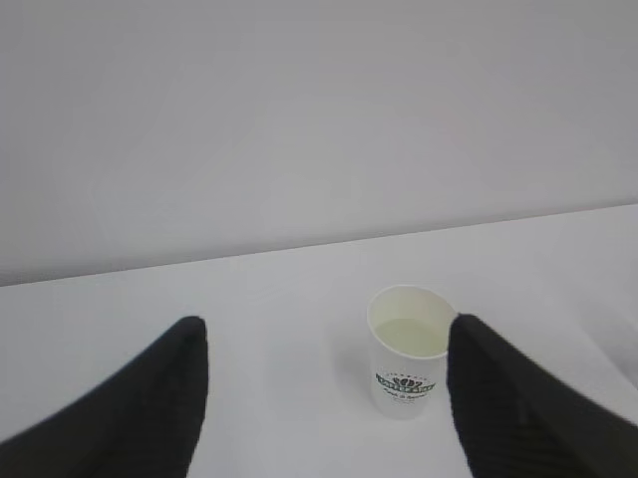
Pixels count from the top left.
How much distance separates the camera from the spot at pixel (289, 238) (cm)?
70.6
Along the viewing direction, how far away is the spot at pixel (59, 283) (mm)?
621
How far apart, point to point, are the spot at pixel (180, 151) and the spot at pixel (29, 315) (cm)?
25.9
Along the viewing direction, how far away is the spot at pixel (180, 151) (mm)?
583
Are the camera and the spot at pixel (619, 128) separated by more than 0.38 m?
Yes.
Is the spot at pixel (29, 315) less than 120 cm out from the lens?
Yes.
